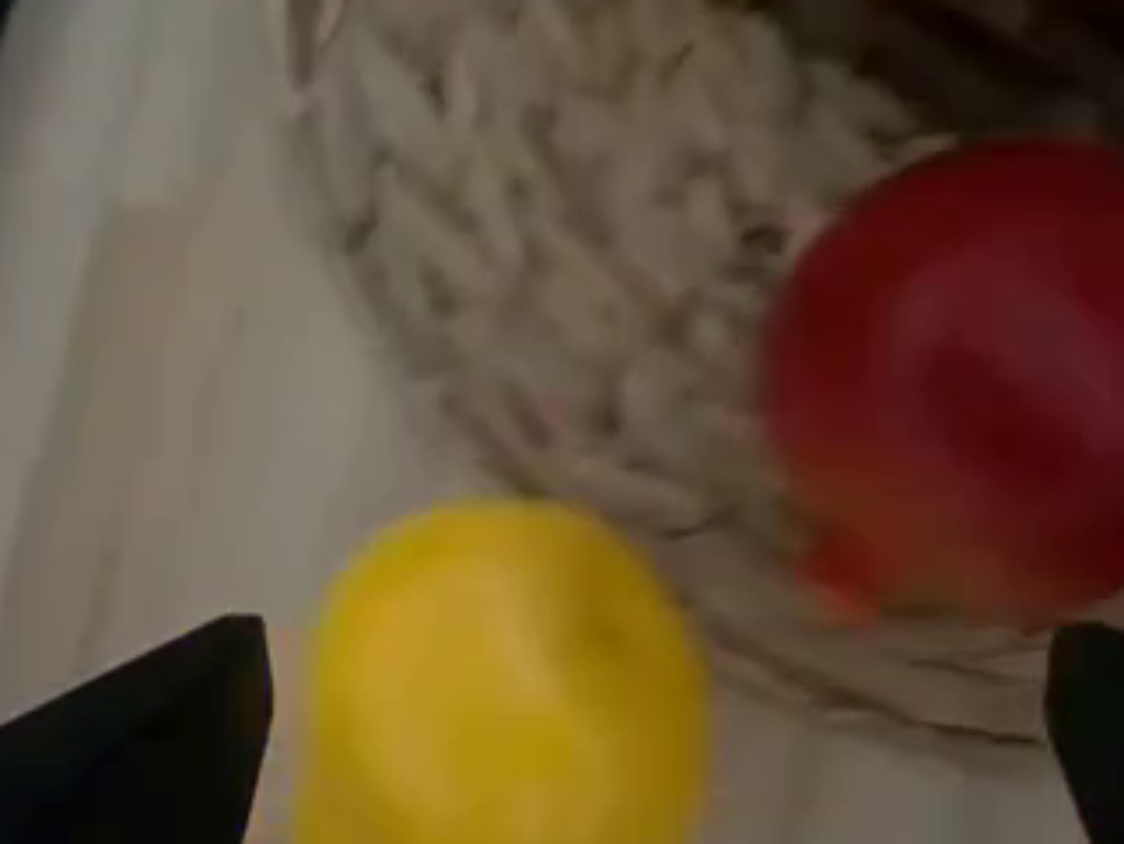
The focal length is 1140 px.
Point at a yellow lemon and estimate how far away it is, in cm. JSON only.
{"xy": [498, 716], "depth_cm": 17.5}
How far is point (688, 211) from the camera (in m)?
0.25
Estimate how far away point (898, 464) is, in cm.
17.1
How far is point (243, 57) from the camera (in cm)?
26.9
